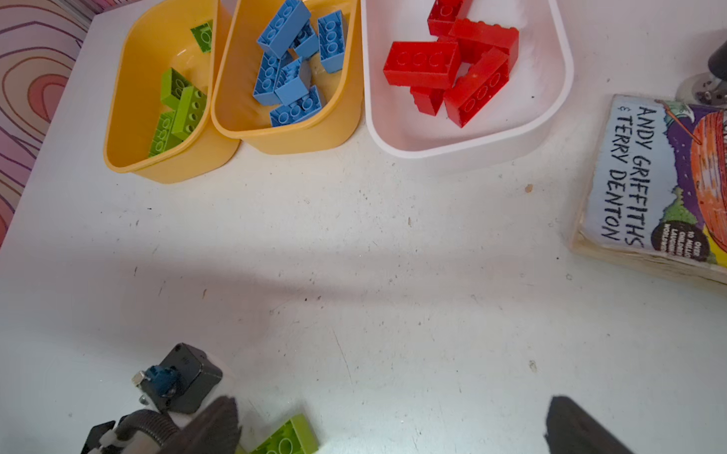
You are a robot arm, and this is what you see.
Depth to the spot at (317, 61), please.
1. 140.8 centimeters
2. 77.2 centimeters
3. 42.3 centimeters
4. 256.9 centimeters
3
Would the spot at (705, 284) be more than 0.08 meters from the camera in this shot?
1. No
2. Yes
2
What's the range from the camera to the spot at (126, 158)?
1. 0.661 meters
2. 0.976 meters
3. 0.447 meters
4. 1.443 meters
3
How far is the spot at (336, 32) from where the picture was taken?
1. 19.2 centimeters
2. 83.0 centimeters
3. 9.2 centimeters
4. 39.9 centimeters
4
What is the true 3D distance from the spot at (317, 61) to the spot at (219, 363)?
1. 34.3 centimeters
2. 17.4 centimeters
1
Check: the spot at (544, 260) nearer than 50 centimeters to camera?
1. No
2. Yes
2
